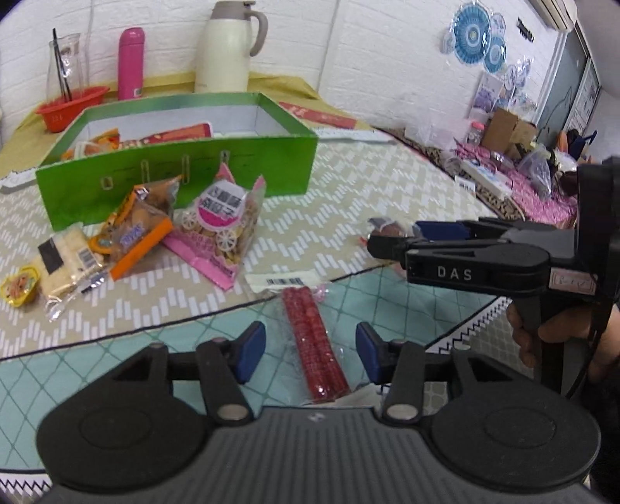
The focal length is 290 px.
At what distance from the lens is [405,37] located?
76.4 cm

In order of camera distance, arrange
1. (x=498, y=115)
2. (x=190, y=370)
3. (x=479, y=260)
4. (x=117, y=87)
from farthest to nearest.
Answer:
(x=498, y=115)
(x=117, y=87)
(x=479, y=260)
(x=190, y=370)

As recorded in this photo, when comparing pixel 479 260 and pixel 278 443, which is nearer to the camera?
pixel 278 443

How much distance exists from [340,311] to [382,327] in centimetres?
3.3

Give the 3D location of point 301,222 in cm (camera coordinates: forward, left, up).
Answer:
(27.5, 1.7, 3.3)

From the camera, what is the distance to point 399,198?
358mm

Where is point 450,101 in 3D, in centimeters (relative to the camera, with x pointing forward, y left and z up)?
(107.2, -59.4, 70.6)

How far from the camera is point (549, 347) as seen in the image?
0.135 meters

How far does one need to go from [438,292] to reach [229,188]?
195 millimetres

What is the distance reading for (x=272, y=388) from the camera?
0.499 ft

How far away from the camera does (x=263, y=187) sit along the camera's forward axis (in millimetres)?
228

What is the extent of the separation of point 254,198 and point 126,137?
298 millimetres

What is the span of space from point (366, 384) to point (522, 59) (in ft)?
6.288

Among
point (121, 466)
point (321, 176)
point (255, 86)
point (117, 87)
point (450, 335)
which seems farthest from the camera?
point (255, 86)

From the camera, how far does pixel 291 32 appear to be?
623mm

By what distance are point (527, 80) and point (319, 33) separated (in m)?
1.501

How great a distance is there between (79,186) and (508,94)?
1.876m

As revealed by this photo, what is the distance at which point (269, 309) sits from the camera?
0.194 meters

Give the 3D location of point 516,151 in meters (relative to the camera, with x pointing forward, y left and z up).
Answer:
(1.153, -1.011, 0.541)

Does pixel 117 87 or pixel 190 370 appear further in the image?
pixel 117 87

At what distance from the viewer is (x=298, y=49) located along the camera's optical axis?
67.1 cm

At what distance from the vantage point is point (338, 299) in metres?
0.214

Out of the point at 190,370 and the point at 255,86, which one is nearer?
the point at 190,370
